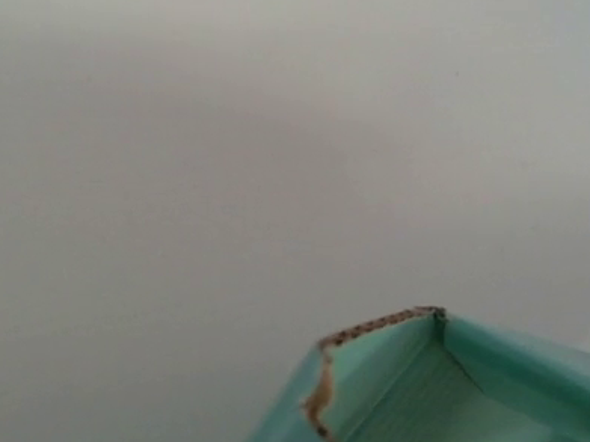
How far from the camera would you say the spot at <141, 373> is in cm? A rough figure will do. 17
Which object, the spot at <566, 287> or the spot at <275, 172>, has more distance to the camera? spot at <566, 287>
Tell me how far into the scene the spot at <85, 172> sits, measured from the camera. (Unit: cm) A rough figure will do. 18
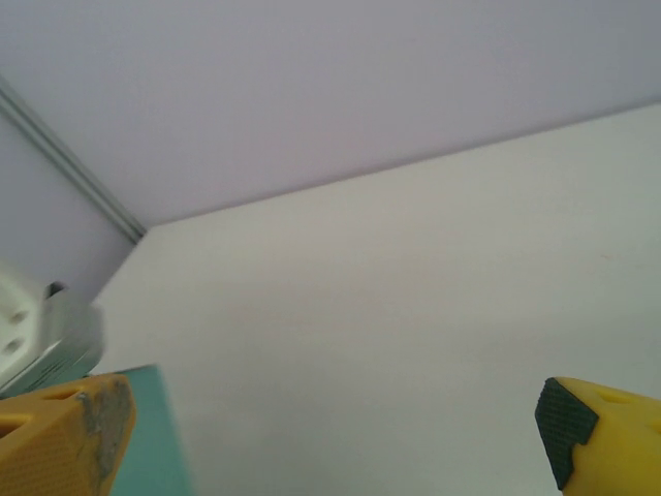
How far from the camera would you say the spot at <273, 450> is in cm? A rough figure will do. 37
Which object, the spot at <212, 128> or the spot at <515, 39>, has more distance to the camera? spot at <212, 128>
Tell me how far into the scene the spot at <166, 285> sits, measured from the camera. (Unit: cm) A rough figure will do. 68
